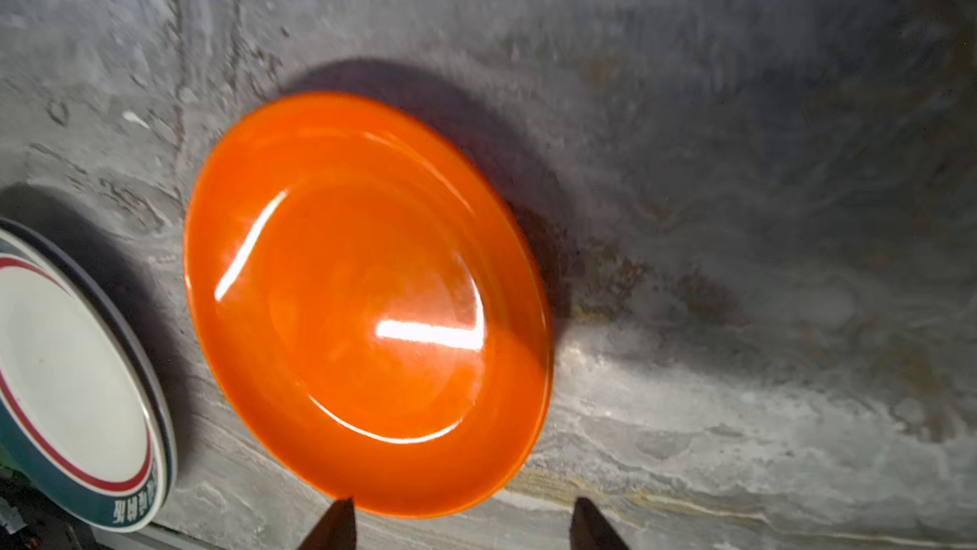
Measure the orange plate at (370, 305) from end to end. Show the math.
Actual size ≈ 14.5 cm
Opposite edges: (268, 106), (468, 506)
Apparent size = √((468 − 268)² + (506 − 106)²) = 447 px
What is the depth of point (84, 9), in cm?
16.0
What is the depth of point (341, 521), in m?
0.083
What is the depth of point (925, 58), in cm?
8.6
